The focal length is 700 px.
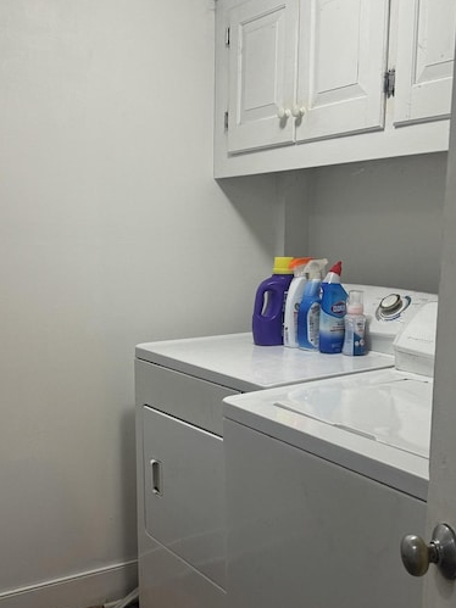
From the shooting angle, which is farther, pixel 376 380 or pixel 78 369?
pixel 78 369

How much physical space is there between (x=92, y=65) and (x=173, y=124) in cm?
33

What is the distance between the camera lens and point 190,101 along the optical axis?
8.05 ft

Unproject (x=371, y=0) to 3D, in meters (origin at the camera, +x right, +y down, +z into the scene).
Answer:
(0.36, -0.77, 1.84)

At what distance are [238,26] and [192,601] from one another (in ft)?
5.96

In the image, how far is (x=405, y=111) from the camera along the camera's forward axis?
177 cm

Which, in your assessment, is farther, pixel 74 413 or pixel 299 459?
pixel 74 413

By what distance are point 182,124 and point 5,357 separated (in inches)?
38.9

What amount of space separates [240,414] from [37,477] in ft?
3.32

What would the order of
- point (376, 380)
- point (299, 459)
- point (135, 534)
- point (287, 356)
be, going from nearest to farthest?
1. point (299, 459)
2. point (376, 380)
3. point (287, 356)
4. point (135, 534)

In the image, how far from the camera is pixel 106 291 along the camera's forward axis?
7.65ft

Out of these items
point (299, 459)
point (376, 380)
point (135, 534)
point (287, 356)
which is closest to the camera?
point (299, 459)

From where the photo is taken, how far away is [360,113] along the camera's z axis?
1.90 meters

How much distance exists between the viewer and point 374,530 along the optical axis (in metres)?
1.19

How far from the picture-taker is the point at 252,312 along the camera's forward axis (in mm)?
2503

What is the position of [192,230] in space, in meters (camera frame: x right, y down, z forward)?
(-0.13, -0.26, 2.49)

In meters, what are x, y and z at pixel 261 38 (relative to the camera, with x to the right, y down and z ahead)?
(0.10, -0.82, 2.25)

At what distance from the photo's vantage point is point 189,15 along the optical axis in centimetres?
243

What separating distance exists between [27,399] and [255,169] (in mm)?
1049

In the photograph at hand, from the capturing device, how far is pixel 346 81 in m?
1.93

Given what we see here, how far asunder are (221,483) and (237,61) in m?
1.39

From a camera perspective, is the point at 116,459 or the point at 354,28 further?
the point at 116,459

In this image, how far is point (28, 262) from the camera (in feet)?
7.16
